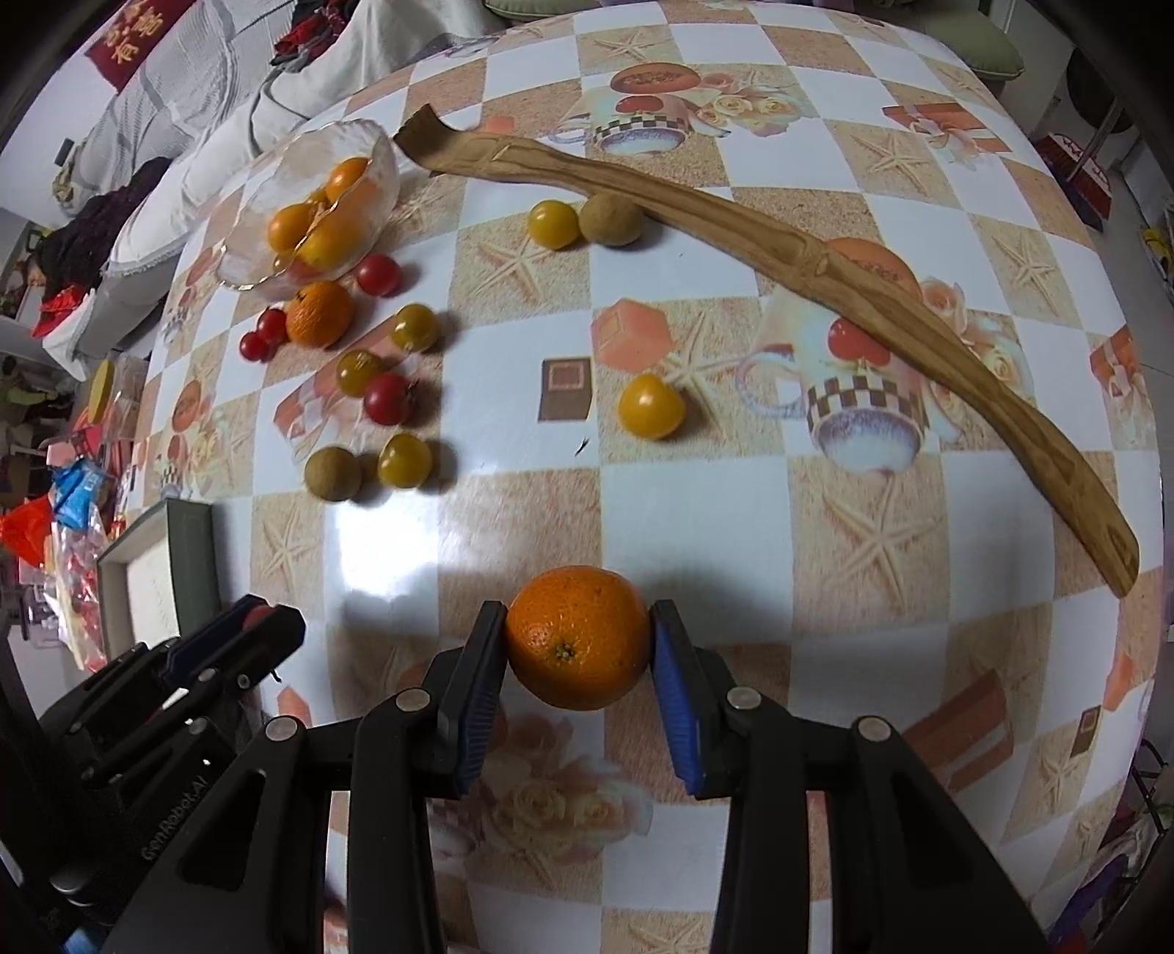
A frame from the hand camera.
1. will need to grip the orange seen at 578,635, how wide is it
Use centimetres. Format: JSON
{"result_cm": 3.4}
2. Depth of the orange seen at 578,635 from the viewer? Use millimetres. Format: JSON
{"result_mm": 98}
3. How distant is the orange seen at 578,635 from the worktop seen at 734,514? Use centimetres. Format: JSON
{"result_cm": 7.7}
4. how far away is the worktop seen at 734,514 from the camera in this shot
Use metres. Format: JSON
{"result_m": 0.147}
